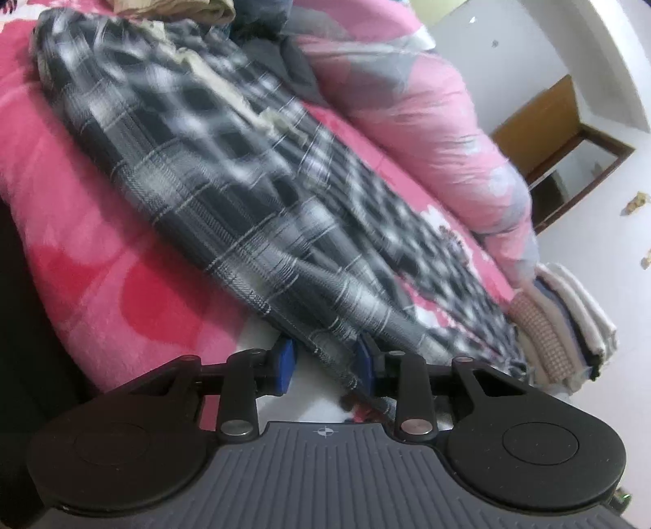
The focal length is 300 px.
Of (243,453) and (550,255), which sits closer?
(243,453)

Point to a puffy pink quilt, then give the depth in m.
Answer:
(427, 114), 0.603 m

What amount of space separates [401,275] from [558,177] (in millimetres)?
2879

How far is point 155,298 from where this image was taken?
124 millimetres

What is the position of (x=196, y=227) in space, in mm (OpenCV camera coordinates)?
(-61, -18, 132)

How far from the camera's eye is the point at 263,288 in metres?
0.146

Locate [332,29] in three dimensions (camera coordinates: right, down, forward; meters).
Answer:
(0.010, -0.506, 0.504)

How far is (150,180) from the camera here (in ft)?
0.395

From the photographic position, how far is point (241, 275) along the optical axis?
141mm

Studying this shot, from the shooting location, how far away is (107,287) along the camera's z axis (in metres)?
0.110

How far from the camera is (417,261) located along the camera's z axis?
0.373m

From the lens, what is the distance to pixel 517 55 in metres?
1.722

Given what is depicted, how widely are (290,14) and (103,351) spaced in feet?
2.256

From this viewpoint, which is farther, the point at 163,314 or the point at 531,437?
the point at 163,314

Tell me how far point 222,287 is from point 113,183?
7.6cm

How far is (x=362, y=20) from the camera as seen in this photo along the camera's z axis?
1.605 ft

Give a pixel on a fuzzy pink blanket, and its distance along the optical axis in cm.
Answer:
(94, 244), 10.9 cm

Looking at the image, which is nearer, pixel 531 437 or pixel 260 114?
pixel 531 437

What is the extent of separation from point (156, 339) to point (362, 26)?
0.681 meters
